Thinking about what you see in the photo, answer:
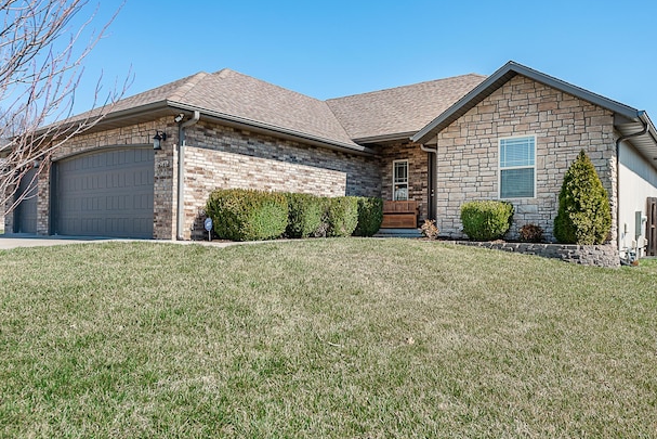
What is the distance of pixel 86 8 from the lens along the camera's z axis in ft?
9.07

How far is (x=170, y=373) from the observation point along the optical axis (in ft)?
11.6

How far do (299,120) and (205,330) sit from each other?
1096cm

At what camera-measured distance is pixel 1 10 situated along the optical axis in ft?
7.04

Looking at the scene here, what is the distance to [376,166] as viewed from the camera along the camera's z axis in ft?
54.9

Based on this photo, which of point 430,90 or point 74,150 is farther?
point 430,90

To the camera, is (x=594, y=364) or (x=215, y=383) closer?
(x=215, y=383)

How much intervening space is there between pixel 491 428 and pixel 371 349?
1.45 meters

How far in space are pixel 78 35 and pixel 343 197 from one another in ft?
36.0

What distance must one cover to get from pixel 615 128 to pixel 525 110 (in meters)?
1.98

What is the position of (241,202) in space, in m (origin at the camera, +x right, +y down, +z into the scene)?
(-2.01, -0.40, 10.47)

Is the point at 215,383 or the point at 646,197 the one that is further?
the point at 646,197

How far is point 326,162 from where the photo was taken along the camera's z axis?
48.5 ft

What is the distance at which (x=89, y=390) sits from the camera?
10.6ft

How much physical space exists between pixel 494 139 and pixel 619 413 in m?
9.39

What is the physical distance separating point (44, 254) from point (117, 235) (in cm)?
455

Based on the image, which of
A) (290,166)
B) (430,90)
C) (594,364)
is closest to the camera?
(594,364)

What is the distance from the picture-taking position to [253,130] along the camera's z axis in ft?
40.0

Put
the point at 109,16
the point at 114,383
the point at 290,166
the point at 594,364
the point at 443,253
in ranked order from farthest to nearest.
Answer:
the point at 290,166, the point at 443,253, the point at 594,364, the point at 114,383, the point at 109,16

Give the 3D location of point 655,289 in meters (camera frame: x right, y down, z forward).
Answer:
(5.32, 1.15, 7.38)

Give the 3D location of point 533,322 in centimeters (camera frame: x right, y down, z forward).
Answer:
(236, 119, 522)

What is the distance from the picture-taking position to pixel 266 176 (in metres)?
12.7

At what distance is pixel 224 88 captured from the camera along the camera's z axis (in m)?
13.4
